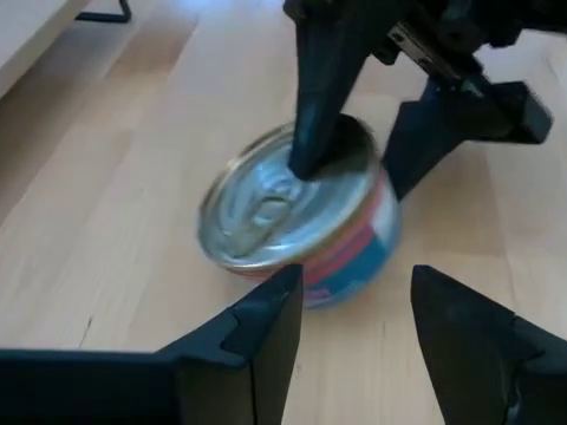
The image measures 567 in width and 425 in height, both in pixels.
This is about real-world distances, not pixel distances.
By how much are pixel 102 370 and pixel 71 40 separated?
369 mm

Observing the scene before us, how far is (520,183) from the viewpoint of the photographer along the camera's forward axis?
218 mm

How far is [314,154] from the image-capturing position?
0.497ft

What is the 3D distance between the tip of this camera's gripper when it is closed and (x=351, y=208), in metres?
0.033

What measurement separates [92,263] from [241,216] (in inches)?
3.66

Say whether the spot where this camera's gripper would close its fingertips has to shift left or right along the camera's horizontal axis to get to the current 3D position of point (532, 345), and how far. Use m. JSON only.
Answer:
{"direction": "right", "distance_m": 0.019}

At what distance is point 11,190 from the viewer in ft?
0.764

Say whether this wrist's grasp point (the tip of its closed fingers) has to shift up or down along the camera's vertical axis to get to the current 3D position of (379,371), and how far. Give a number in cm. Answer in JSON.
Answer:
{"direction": "down", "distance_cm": 4.8}

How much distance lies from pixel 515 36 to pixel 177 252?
0.637 ft

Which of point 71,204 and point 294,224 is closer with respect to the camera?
point 294,224

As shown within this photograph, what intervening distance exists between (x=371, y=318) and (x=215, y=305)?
7.4cm

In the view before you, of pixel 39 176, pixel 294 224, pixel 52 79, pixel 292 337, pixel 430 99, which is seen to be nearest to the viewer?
pixel 292 337

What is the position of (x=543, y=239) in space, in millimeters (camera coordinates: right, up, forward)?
(141, -14, 193)

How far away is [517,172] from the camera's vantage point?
223 millimetres

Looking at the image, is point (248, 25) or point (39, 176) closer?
point (39, 176)

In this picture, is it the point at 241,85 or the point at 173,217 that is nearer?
the point at 173,217

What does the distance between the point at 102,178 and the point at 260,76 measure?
13.5 cm

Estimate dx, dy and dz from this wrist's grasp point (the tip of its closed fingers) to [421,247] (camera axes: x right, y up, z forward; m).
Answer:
(0.052, 0.002, 0.089)

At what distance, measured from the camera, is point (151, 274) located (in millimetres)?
196

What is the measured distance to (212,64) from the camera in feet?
0.999

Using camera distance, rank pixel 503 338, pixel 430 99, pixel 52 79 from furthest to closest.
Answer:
pixel 52 79 → pixel 430 99 → pixel 503 338

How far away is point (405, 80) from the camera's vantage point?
287mm

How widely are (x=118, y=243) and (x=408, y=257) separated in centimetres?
15.1

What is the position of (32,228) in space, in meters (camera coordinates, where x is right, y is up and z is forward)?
(-0.133, -0.009, 0.216)

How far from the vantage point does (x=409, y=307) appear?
17.7 cm

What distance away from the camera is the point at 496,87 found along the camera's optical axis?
176 millimetres

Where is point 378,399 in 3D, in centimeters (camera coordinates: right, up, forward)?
(3.9, -7.8, 15.4)
